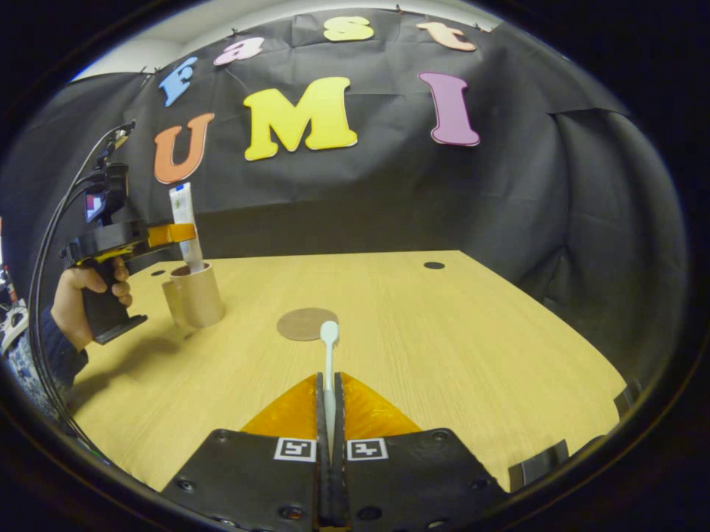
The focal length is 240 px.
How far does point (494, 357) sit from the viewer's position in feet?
0.76

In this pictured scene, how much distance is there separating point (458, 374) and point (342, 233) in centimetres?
55.0

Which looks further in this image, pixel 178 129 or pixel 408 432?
pixel 178 129

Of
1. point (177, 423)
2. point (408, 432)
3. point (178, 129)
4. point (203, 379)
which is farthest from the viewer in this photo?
point (178, 129)

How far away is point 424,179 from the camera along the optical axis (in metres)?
0.61

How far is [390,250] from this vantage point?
0.71 meters

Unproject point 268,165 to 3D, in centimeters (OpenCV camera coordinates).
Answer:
(-25.5, -34.7, 62.2)

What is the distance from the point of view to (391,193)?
63.3cm

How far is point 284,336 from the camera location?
0.30 meters

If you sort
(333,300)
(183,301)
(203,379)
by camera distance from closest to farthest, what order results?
(203,379)
(183,301)
(333,300)

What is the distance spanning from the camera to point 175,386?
0.18 meters

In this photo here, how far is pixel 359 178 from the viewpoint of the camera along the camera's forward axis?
24.45 inches

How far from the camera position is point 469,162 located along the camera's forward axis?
22.41 inches

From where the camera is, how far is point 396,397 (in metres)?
0.19

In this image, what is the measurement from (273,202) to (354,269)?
0.34 metres

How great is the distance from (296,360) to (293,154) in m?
0.63

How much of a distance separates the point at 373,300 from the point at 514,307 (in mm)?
261

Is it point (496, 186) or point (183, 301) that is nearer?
point (183, 301)

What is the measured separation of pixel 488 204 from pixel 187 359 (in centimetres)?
81.3

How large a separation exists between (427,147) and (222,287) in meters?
0.67

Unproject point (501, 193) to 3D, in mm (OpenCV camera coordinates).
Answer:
(454, -250, 590)

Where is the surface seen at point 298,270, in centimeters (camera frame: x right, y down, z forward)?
(-14.1, 1.1, 58.0)

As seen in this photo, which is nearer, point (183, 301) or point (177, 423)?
point (177, 423)
